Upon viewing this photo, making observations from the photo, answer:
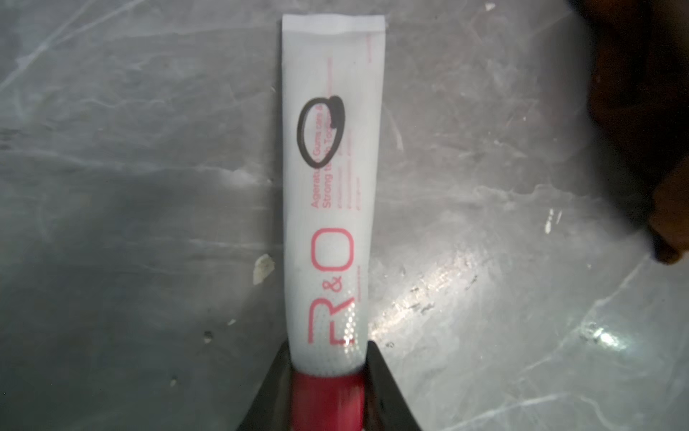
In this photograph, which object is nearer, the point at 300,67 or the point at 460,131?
the point at 300,67

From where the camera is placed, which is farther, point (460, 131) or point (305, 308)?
point (460, 131)

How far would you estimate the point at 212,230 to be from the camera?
11.1 cm

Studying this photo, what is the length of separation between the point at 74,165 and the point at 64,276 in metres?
0.046

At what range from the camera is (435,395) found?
0.114 m

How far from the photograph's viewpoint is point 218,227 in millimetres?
111

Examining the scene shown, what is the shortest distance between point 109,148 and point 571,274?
23.5cm

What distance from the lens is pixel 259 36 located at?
119 millimetres

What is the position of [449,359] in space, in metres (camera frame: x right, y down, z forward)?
(0.055, 0.065, 0.116)

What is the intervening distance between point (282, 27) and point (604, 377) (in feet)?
0.767

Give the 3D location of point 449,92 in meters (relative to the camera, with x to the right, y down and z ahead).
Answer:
(0.061, -0.061, 0.127)

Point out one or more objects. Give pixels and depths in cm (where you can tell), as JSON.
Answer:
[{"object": "red cap", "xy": [328, 403], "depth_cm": 7.8}, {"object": "black marker ring", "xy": [337, 110]}]

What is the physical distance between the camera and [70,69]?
110mm

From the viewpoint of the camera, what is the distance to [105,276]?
10.5cm

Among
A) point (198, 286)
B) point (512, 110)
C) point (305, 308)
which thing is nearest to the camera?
point (305, 308)

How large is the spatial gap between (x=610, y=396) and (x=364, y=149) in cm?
17.2

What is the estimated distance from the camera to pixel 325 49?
10.3 cm

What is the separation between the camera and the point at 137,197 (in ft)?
0.357
